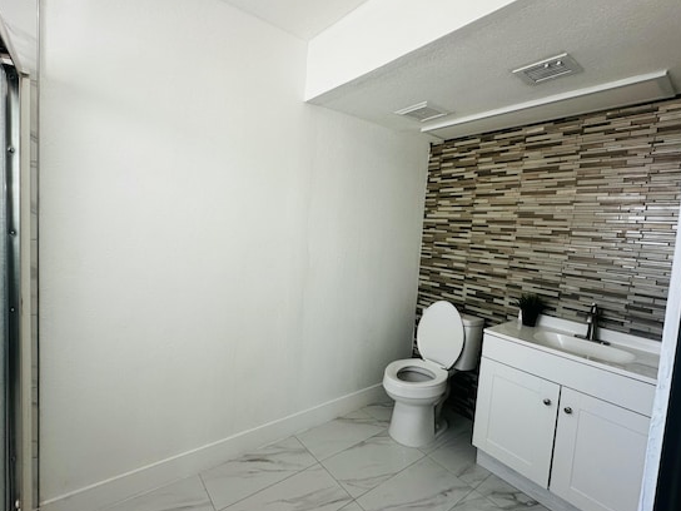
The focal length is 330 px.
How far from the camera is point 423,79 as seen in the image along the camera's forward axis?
5.81 feet

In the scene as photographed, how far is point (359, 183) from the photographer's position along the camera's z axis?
8.05 feet

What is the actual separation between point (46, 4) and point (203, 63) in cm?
62

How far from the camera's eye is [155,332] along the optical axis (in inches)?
62.8

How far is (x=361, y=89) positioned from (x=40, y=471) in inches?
95.1

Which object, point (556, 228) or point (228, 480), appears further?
point (556, 228)

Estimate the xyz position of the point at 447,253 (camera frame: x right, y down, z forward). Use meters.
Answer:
(0.87, -0.02, 2.82)

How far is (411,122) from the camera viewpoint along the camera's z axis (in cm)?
246

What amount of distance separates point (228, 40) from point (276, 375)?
6.46ft

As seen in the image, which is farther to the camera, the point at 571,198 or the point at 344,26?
the point at 571,198

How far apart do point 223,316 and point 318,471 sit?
1.06 m

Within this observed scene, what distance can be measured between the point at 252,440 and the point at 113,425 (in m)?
0.82

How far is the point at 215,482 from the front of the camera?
1.77 metres

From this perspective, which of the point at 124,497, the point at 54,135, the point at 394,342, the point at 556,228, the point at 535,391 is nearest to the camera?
the point at 54,135

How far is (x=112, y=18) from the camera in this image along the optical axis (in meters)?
1.34

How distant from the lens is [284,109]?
1961 mm

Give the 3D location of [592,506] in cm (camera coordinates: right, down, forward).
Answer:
(118, 118, 168)

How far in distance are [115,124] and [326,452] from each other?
217 centimetres

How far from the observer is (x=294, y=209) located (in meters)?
2.09

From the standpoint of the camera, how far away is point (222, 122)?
1.70 metres

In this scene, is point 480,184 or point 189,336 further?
point 480,184

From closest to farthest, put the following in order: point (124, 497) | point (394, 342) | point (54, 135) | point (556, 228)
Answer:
point (54, 135), point (124, 497), point (556, 228), point (394, 342)

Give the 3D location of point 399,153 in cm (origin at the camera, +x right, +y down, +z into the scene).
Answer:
(47, -83, 270)
